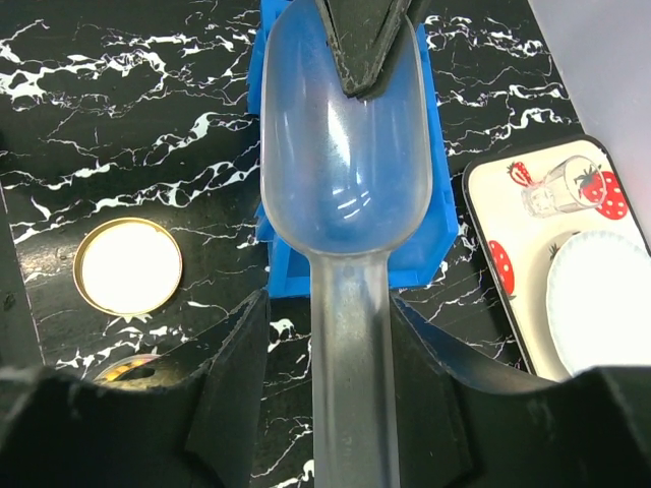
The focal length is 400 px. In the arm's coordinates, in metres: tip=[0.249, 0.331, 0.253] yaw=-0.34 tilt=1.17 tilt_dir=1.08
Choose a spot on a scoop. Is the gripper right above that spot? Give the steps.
Scoop: pixel (347, 162)
Going straight down, the gripper lands at: (324, 300)
Gap right in the picture ≈ 0.003 m
Gap up in the picture ≈ 0.048 m
Picture right, in the arm's axes = (cos(yaw), sin(yaw)) = (cos(-0.34), sin(-0.34)) = (0.943, -0.333)
Picture up, in the arm's axes = (-sin(yaw), cos(yaw)) = (0.333, 0.943)
Move = gap right × picture right + gap up × picture up = 0.003 × (0.943, -0.333) + 0.048 × (0.333, 0.943) = (0.019, 0.044) m
New position = tip + move = (0.249, 0.331) + (0.019, 0.044) = (0.268, 0.375) m
Distance to move = √(0.019² + 0.044²) = 0.048 m
Lined up (within 0.02 m)? 0.048 ≥ 0.02, so no
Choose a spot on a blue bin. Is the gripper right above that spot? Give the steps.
Blue bin: pixel (414, 263)
Going straight down, the gripper lands at: (324, 300)
Gap right in the picture ≈ 0.145 m
Gap up in the picture ≈ 0.065 m
Picture right, in the arm's axes = (cos(yaw), sin(yaw)) = (cos(-0.34), sin(-0.34)) = (0.943, -0.333)
Picture up, in the arm's axes = (-sin(yaw), cos(yaw)) = (0.333, 0.943)
Move = gap right × picture right + gap up × picture up = 0.145 × (0.943, -0.333) + 0.065 × (0.333, 0.943) = (0.158, 0.013) m
New position = tip + move = (0.249, 0.331) + (0.158, 0.013) = (0.407, 0.344) m
Distance to move = √(0.158² + 0.013²) = 0.159 m
Lined up (within 0.02 m)? 0.159 ≥ 0.02, so no
